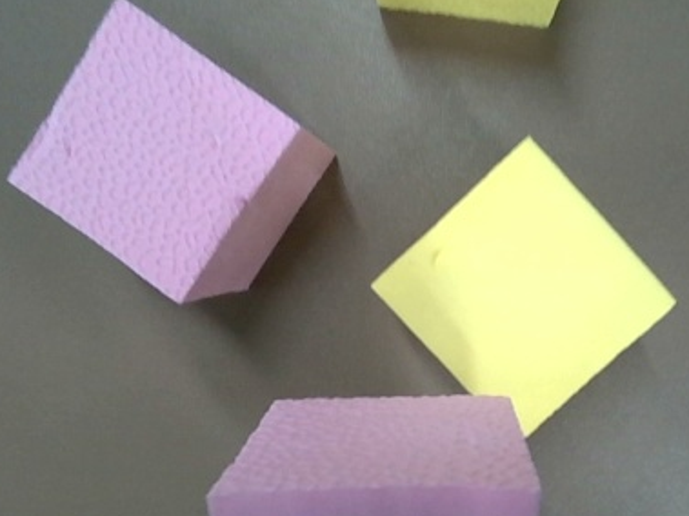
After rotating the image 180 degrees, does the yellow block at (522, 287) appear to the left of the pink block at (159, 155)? Yes.
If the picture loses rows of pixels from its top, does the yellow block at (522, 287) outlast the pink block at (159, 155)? Yes.
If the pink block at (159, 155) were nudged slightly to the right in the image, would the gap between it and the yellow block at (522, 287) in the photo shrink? Yes.
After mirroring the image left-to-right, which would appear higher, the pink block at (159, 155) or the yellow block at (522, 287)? The pink block.
